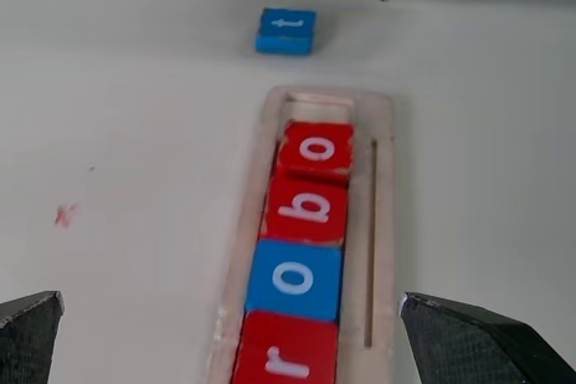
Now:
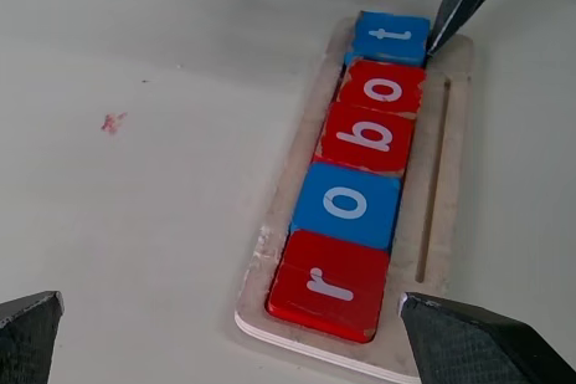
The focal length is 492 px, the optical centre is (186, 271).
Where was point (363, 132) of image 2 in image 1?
[302, 204]
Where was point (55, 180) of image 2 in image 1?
[16, 281]
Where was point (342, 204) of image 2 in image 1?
[290, 279]
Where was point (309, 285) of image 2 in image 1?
[268, 364]
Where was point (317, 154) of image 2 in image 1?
[262, 232]
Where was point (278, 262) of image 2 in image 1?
[238, 344]
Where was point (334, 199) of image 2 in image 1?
[282, 275]
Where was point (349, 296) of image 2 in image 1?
[305, 371]
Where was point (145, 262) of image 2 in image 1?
[113, 356]
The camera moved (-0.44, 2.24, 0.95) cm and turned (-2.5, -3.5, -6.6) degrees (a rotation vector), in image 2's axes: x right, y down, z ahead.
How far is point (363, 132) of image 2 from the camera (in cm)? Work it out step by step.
Same point in image 1: (302, 204)
Lens distortion: small
Without the rotation = (302, 204) rotated by (2.5, 3.5, 6.6) degrees = (343, 197)
Parallax in y = 197 - 132 = 65 px
Pixels from centre = 197 - 271 = -74 px
Depth = (focal length * move down - pixels from centre * move ahead) / parallax = (492 * 2.24 - (-74) * 0.95) / 65 = (1102.08 - (-70.3)) / 65 = 1172.38 / 65 = 18.0 cm
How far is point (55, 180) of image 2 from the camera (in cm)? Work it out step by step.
Same point in image 1: (16, 281)
Lens distortion: small
Without the rotation = (16, 281) rotated by (2.5, 3.5, 6.6) degrees = (50, 242)
Parallax in y = 242 - 180 = 62 px
Pixels from centre = 242 - 271 = -29 px
Depth = (focal length * move down - pixels from centre * move ahead) / parallax = (492 * 2.24 - (-29) * 0.95) / 62 = (1102.08 - (-27.55)) / 62 = 1129.63 / 62 = 18.2 cm
